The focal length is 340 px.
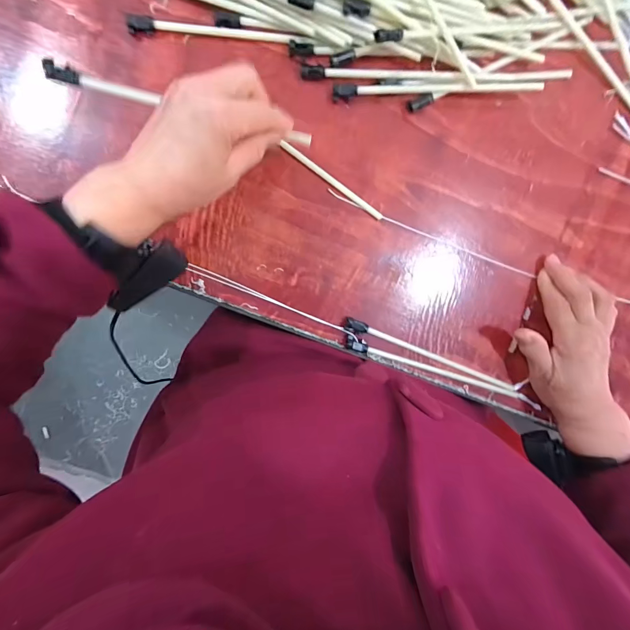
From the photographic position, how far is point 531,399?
38.1 centimetres

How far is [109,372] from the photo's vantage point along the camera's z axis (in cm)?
96.0

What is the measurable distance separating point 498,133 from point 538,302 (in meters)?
0.181

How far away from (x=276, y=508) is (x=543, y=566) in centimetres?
13.9

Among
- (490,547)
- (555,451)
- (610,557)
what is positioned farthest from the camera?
(555,451)

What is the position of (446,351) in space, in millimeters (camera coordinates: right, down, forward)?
(142, 39, 371)

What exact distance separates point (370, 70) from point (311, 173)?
0.108 meters

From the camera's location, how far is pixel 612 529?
314 millimetres

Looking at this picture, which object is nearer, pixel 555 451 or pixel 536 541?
pixel 536 541

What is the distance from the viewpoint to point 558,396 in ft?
1.124

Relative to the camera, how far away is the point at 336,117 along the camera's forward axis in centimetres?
33.4

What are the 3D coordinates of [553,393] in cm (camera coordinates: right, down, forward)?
(24.0, 7.9, 34.5)

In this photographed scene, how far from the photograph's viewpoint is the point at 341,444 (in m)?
0.192

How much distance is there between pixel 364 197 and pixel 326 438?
245mm

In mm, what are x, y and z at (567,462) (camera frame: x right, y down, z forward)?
(258, 150, 350)

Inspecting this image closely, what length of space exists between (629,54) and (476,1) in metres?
0.169

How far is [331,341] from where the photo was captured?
36.0 centimetres

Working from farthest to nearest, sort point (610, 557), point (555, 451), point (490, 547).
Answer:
point (555, 451) > point (610, 557) > point (490, 547)

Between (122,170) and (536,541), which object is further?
(122,170)

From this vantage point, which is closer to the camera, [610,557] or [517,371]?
[610,557]

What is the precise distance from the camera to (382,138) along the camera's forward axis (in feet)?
1.116

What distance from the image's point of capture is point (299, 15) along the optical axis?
11.97 inches

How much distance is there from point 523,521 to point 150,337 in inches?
38.96
